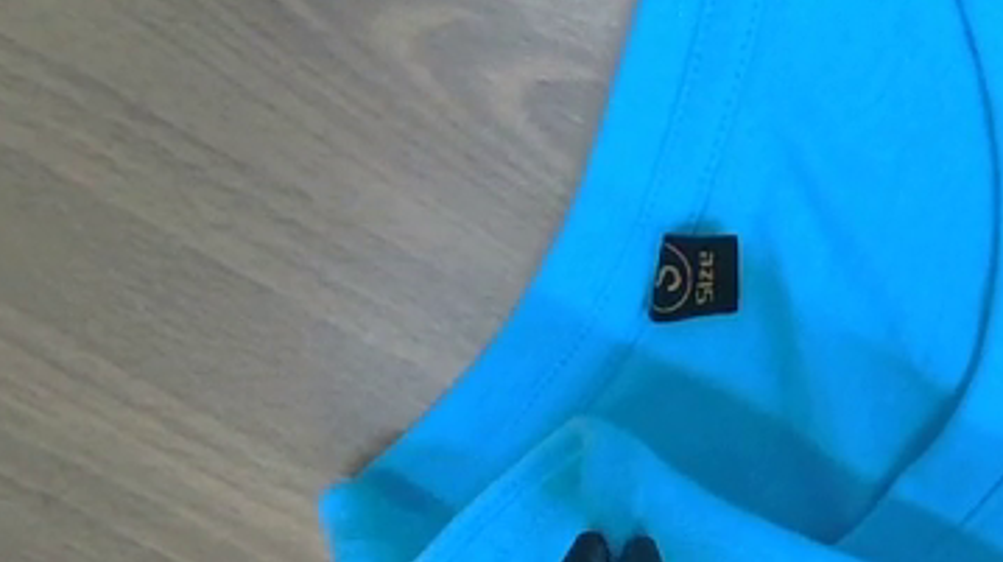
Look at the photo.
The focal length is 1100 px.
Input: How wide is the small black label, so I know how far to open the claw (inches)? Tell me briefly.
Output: The small black label measures 0.6 inches across.
